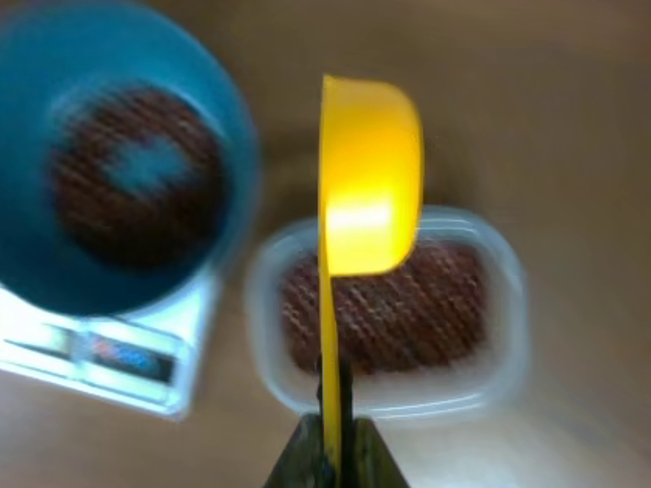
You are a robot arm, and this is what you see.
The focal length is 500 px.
1. how far away is the surface at 628,288 from the camera in this shot
approx. 359 mm
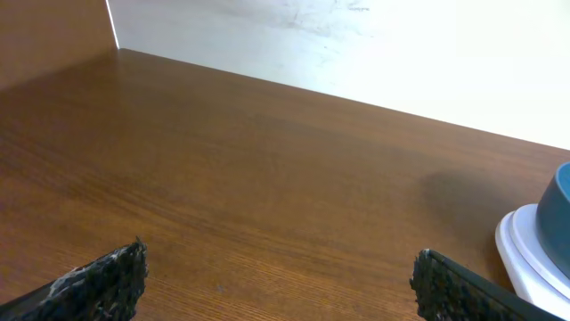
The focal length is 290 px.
2. how far away is the surface at 542,93 from the camera in this shot
approx. 510 mm
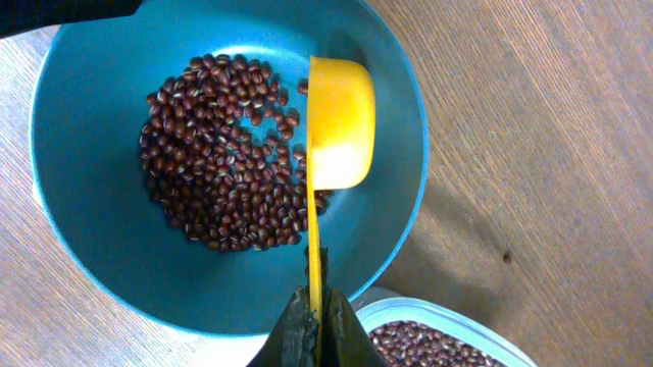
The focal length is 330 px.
3. how far away is the surface at 286,101 from the camera in this shot
approx. 202 mm
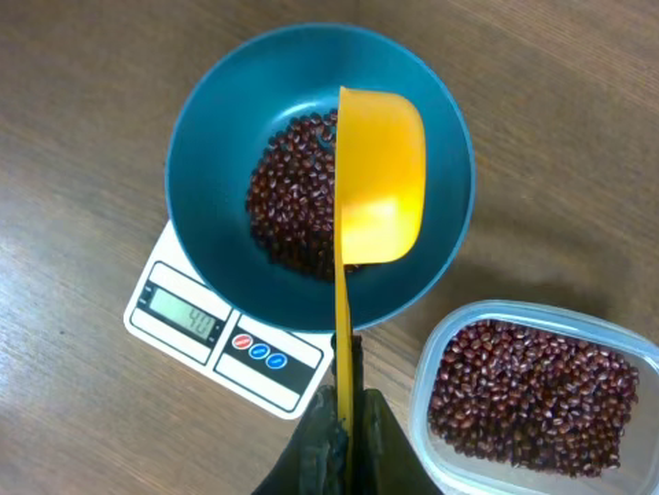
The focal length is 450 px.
4. how far away is the surface at 604,77 from the camera in this shot
approx. 326 mm
